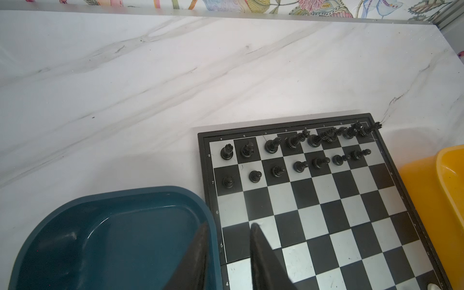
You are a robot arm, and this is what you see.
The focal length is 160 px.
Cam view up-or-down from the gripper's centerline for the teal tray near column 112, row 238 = down
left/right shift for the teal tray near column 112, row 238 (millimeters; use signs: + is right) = -140
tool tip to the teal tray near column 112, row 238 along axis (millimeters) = 67
